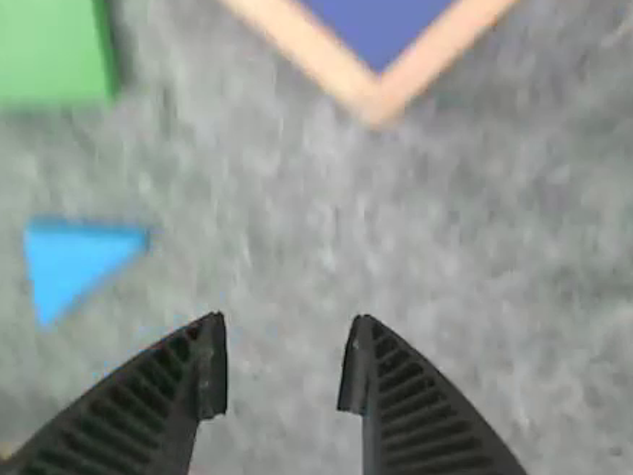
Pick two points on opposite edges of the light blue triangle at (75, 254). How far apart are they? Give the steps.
Physical span ≈ 2.4 cm
Opposite edges: (49, 220), (98, 284)
Span in the image = √((98 - 49)² + (284 - 220)²) = 81 px
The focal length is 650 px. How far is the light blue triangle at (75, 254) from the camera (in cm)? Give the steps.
Depth = focal length × physical span / span in the image = 650 × 2.4 / 81 = 19.3 cm
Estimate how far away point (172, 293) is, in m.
0.207
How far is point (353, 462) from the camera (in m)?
0.242
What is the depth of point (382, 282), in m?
0.202
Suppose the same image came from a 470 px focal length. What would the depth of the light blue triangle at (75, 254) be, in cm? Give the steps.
Depth = focal length × physical span / span in the image = 470 × 2.4 / 81 = 13.9 cm
